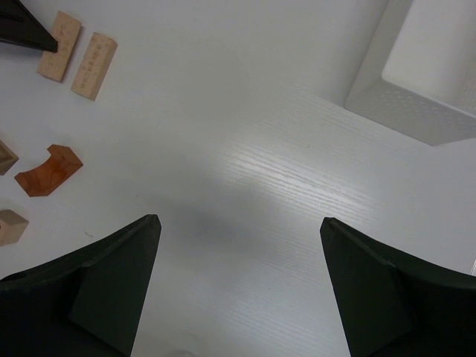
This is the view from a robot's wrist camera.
Q1. Is the separation between the white tray at (416,114) and the tool tip below 100 millimeters?
A1. nope

